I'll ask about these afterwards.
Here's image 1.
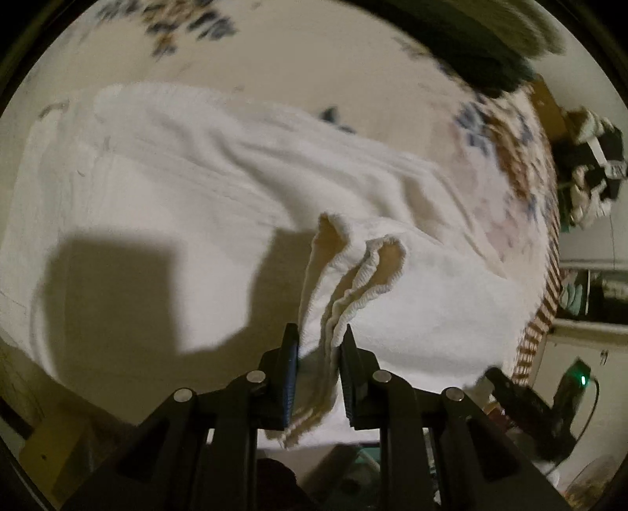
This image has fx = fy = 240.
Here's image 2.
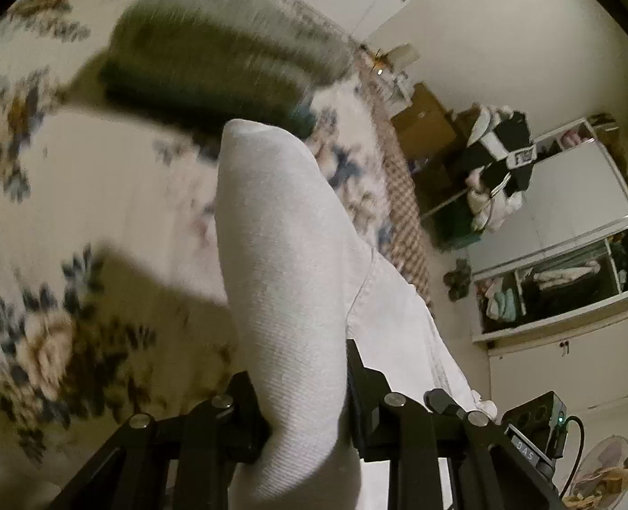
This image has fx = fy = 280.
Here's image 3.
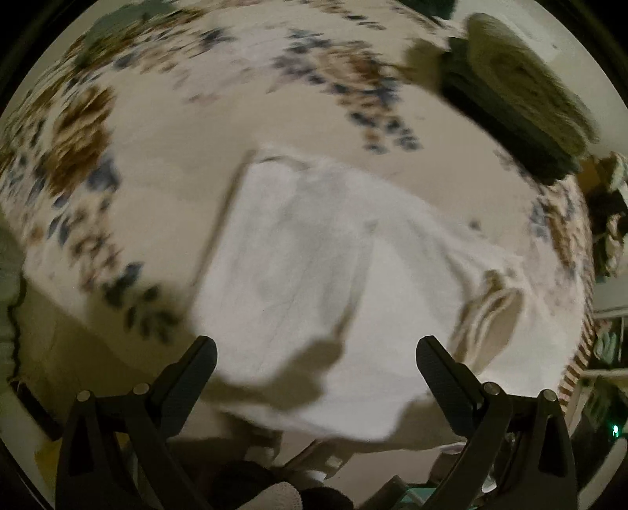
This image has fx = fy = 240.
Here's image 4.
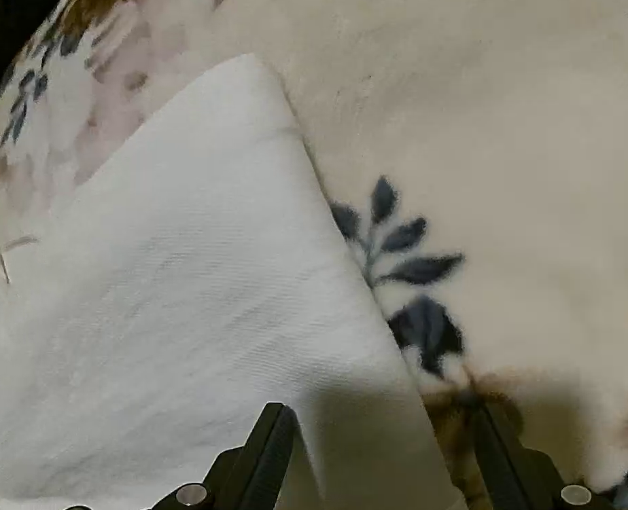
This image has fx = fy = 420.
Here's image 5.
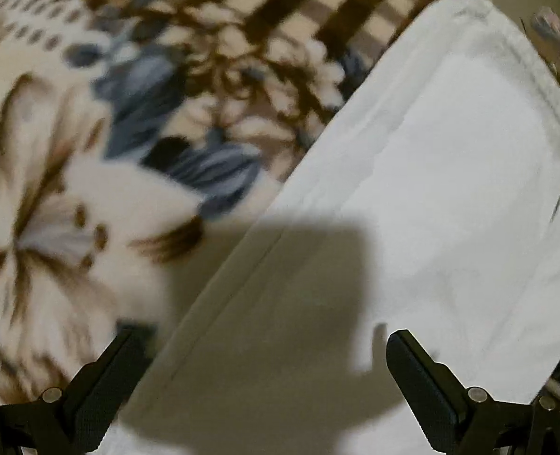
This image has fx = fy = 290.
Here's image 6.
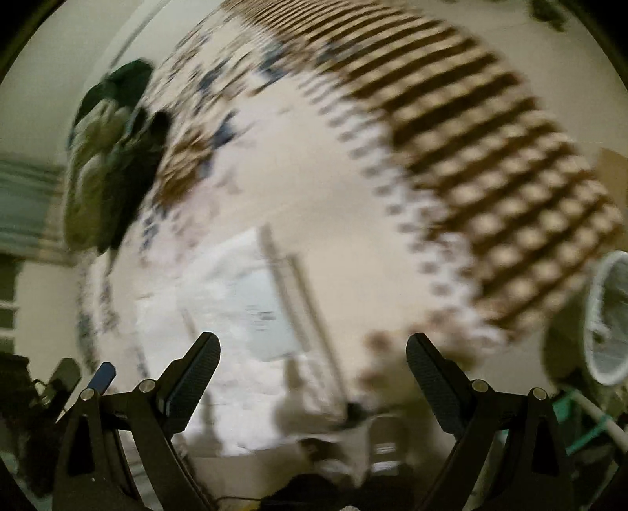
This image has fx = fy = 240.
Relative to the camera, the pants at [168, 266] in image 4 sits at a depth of 161 millimetres.
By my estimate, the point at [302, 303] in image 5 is 126 millimetres from the camera.
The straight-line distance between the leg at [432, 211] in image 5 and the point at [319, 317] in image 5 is 77 millimetres.
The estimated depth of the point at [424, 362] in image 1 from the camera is 157 millimetres.
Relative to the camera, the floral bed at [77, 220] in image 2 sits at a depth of 204 millimetres.
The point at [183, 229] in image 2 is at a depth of 285 millimetres.
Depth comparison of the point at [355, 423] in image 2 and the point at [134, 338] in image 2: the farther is the point at [134, 338] in image 2.
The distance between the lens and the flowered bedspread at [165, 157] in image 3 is 159 millimetres.
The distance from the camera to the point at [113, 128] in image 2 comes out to 254 millimetres.
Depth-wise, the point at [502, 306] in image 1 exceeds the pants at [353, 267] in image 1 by 72 millimetres.
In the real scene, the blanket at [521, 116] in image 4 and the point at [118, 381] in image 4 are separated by 202 millimetres, point to point.
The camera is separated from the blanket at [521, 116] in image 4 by 141 millimetres.
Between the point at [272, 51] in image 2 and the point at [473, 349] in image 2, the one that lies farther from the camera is the point at [473, 349] in image 2.
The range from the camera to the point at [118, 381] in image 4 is 169 millimetres.
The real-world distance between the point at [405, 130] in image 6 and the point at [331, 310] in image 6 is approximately 198 millimetres.
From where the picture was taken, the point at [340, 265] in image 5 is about 128 millimetres away.
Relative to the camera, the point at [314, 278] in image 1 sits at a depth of 119 millimetres.
